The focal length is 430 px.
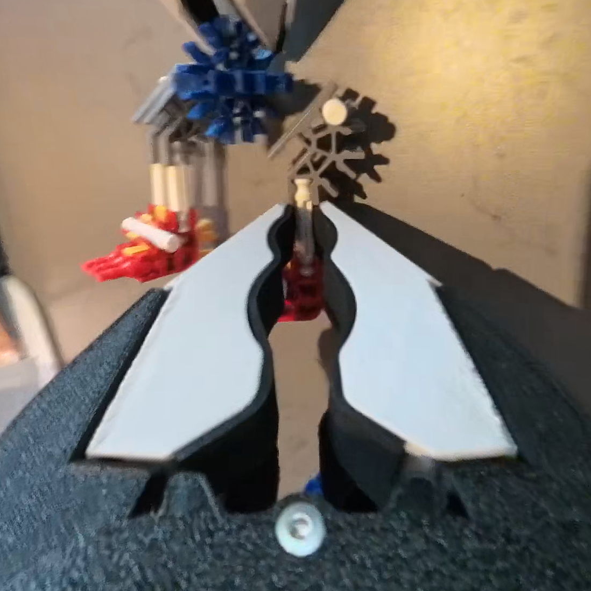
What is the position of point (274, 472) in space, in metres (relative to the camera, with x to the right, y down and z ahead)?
(-0.009, 0.080, 0.211)

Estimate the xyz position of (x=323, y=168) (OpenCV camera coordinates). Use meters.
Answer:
(0.009, -0.039, 0.127)

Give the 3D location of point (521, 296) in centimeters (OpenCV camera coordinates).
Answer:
(6.9, -0.1, 13.0)

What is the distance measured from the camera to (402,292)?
94 mm

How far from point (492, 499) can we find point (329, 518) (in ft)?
0.07

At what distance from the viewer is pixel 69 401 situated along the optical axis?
74 mm

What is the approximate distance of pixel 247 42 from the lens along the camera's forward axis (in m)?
0.13

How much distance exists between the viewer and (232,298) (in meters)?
0.09

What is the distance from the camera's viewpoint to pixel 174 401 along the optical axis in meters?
0.07

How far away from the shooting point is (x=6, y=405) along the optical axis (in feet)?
0.74

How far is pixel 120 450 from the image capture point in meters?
0.07

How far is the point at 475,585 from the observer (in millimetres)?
49

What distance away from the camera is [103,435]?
0.228ft
